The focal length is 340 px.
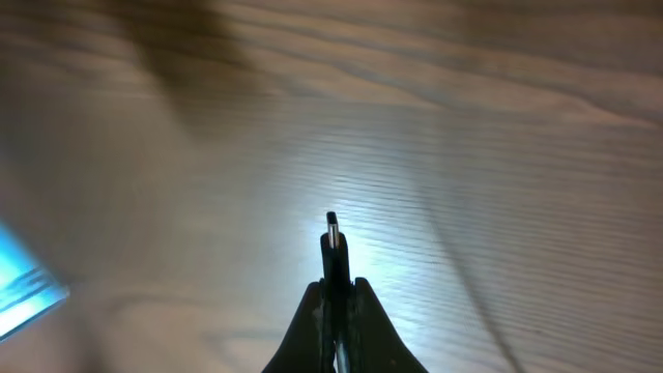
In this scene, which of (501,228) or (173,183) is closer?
(501,228)

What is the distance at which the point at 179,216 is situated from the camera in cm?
26.1

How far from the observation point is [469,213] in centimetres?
20.0

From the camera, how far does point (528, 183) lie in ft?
0.61

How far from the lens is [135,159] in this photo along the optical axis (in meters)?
0.26

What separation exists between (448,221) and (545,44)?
10.6cm

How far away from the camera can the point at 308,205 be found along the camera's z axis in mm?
228

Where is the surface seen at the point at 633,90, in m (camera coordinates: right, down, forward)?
(0.148, -0.046, 0.161)

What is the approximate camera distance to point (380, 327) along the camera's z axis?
0.07m

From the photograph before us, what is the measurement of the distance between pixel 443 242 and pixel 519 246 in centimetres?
4.3

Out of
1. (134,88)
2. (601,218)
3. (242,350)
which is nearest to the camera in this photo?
(601,218)

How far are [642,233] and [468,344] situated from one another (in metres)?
0.12

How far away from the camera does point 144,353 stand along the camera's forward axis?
1.072ft

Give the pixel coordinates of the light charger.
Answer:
(332, 237)

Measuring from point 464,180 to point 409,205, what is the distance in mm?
35

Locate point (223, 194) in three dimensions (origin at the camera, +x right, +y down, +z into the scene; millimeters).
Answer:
(-76, 7, 244)

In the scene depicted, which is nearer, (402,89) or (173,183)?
(402,89)

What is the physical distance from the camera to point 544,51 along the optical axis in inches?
6.55
